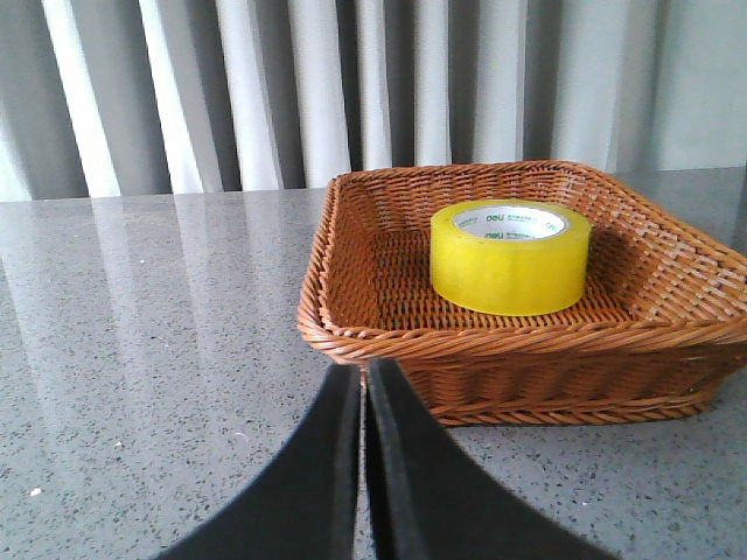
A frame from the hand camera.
What's the spatial distance between the tape at (x=510, y=256) and the basket at (x=490, y=338)?
1: 47.9 cm 2: 13.0 cm 3: 6.8 cm 4: 25.0 cm
2
Depth reading at the tape at (x=510, y=256)?
1: 37.1 cm 2: 18.3 cm
1
Hey, how wide's the tape at (x=510, y=256)?
1: 22.4 cm 2: 46.4 cm 3: 10.8 cm
3
What depth would a depth sensor at the camera report for the basket at (x=490, y=338)?
1: 10.1 cm 2: 6.4 cm 3: 15.9 cm 4: 25.1 cm
4
